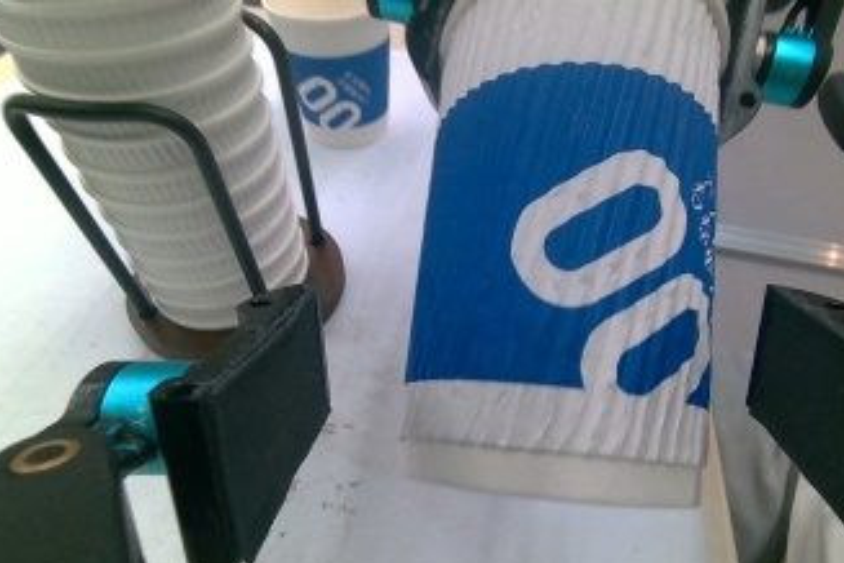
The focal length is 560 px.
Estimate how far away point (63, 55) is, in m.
0.17
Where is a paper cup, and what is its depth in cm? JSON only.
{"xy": [558, 344], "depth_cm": 8.6}
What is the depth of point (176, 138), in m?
0.20
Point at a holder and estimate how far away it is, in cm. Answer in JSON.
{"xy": [179, 342], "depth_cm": 26.4}
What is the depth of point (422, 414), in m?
0.09
